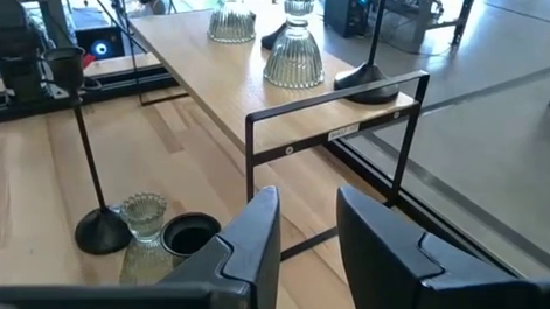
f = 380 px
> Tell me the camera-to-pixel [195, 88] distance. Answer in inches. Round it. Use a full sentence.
Seen from the camera, pixel [195, 88] lies at a depth of 16 in.
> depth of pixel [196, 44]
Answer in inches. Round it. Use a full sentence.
Pixel [196, 44] has a depth from the camera of 20 in.
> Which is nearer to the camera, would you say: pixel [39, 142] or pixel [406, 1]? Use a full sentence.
Between pixel [39, 142] and pixel [406, 1], the lens is nearest to pixel [39, 142].
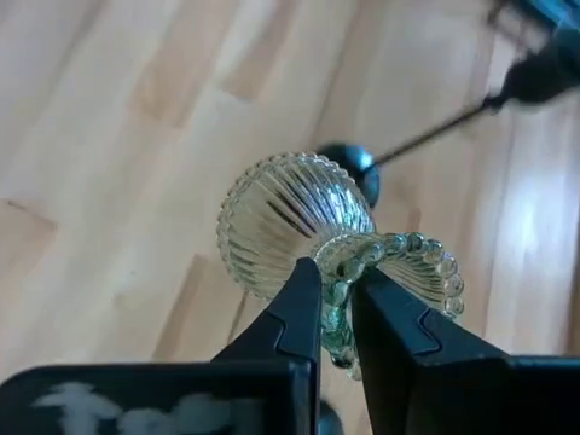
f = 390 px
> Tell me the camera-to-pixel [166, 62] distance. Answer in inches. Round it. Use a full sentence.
Seen from the camera, pixel [166, 62] lies at a depth of 12 in.
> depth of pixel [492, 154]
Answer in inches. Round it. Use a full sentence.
Pixel [492, 154] has a depth from the camera of 16 in.
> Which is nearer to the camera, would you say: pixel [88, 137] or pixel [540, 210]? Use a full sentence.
Between pixel [88, 137] and pixel [540, 210], the lens is nearest to pixel [88, 137].
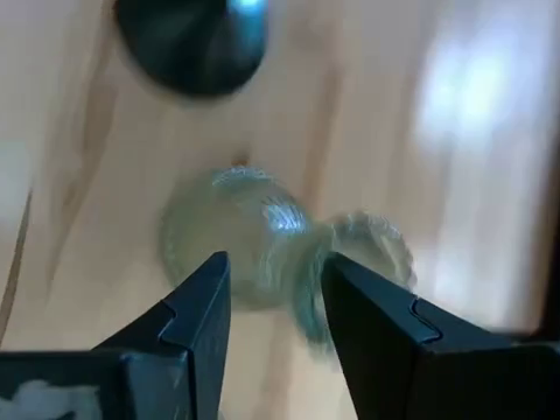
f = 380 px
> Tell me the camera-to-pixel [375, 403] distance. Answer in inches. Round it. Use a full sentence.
Seen from the camera, pixel [375, 403] lies at a depth of 3 in.
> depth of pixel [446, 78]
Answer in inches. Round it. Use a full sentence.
Pixel [446, 78] has a depth from the camera of 10 in.
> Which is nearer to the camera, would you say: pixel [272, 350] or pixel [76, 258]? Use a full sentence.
Between pixel [272, 350] and pixel [76, 258], the lens is nearest to pixel [76, 258].
